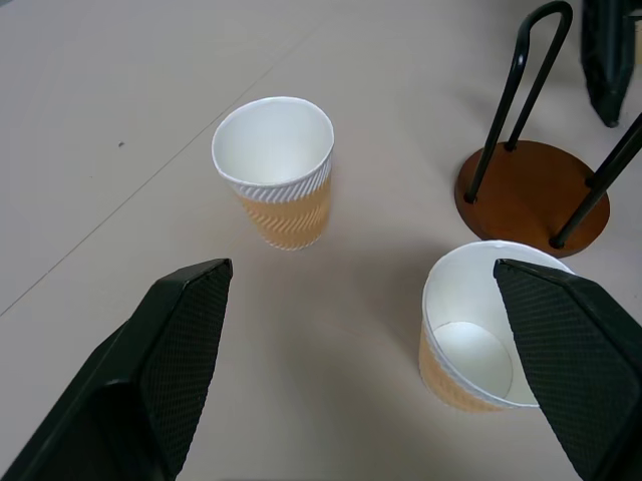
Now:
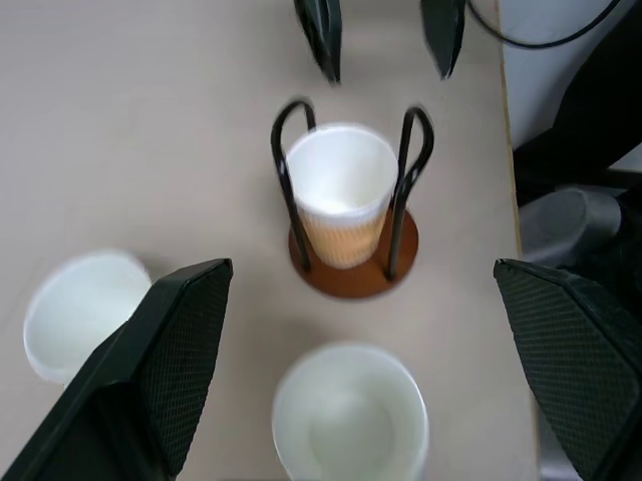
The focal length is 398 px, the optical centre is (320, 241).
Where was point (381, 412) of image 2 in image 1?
[504, 367]
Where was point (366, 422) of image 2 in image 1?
[483, 371]
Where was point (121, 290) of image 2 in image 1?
[281, 149]
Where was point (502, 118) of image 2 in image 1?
out of view
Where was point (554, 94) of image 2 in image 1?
out of view
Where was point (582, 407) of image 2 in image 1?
on the gripper
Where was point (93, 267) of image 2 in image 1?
[268, 113]
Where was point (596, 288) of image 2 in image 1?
on the gripper
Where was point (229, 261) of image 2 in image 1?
on the gripper
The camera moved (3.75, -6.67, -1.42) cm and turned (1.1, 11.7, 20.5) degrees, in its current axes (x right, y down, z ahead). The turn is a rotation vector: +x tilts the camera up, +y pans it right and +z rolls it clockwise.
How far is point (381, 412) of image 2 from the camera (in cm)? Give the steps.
Match in image 1: (504, 367)
Lens distortion: small
Corrected for the turn = (504, 367) rotated by (-1.1, -11.7, -20.5) degrees = (445, 312)
Shift in y = 312 − 412 = -100 px
Pixels from centre = 312 − 241 = 71 px
Depth = (focal length × move down − pixels from centre × move ahead) / shift = (398 × (-6.67) − 71 × (-1.42)) / (-100) = (-2654.66 − (-100.82)) / (-100) = -2553.84 / (-100) = 25.5 cm
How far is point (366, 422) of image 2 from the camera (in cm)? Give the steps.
Match in image 1: (483, 371)
Lens distortion: small
Corrected for the turn = (483, 371) rotated by (-1.1, -11.7, -20.5) degrees = (430, 323)
Shift in y = 323 − 422 = -99 px
Pixels from centre = 323 − 241 = 82 px
Depth = (focal length × move down − pixels from centre × move ahead) / shift = (398 × (-6.67) − 82 × (-1.42)) / (-99) = (-2654.66 − (-116.44)) / (-99) = -2538.22 / (-99) = 25.6 cm
